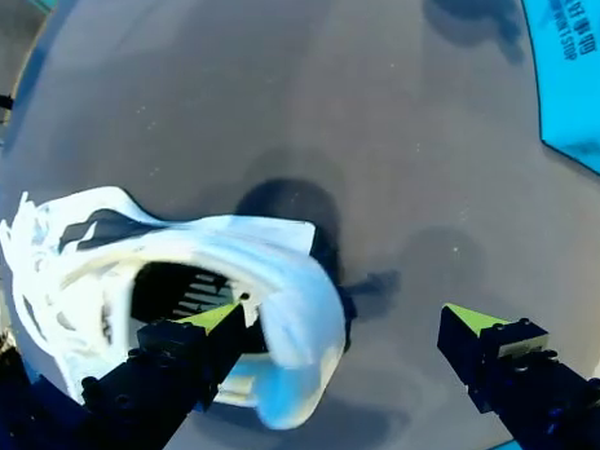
Give the 3D distance separating pixel column 237, row 387 and pixel column 290, row 439. Tell me briefly.
I'd say 17.0 cm.
Is pixel column 432, row 376 further away from the camera than pixel column 234, row 251?
Yes
Of pixel column 237, row 387 and pixel column 523, row 219, which lies nearer to the camera? Tell me briefly.
Pixel column 237, row 387 is nearer the lens.
Range to pixel column 264, row 254? Tell me briefly.
About 11.6 cm from the camera.
Camera distance of pixel column 290, row 439? Tell me briefly.
Pixel column 290, row 439 sits about 20.3 cm away.
